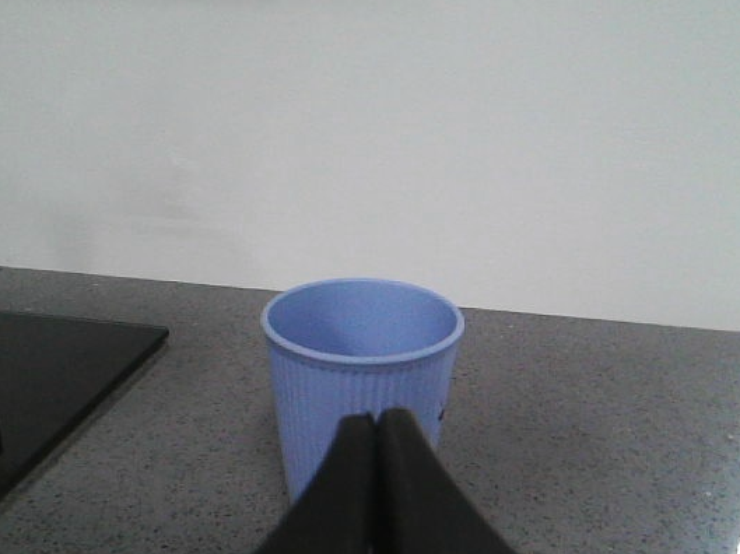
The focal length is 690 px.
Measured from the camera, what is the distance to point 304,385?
0.264m

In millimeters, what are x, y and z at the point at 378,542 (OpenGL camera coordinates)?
(1, -35, -92)

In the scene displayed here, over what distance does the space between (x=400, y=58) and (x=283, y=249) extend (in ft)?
0.600

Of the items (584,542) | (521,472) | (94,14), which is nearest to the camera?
(584,542)

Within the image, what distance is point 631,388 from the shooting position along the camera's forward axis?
0.465 meters

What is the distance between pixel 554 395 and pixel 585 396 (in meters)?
0.021

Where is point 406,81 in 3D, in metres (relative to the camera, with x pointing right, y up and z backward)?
(0.027, 0.147, -0.519)

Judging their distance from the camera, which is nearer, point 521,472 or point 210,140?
point 521,472

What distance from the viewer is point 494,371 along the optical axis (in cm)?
47.7

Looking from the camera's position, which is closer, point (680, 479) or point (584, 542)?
point (584, 542)

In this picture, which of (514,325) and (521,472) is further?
(514,325)

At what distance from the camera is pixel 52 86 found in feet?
1.804

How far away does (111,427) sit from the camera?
39.8 centimetres

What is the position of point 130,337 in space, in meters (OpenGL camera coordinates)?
(-0.169, -0.043, -0.488)

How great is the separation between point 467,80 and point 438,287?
6.61 inches

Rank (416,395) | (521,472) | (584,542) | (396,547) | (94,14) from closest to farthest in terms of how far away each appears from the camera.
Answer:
(396,547)
(416,395)
(584,542)
(521,472)
(94,14)

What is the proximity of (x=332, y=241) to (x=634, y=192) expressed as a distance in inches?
9.43

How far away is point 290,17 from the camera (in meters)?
0.513

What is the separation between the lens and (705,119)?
499 mm

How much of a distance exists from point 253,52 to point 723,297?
1.351 ft

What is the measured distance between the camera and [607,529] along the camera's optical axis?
33.0 centimetres

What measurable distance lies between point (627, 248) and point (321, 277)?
0.816 feet

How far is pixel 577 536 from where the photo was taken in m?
0.325
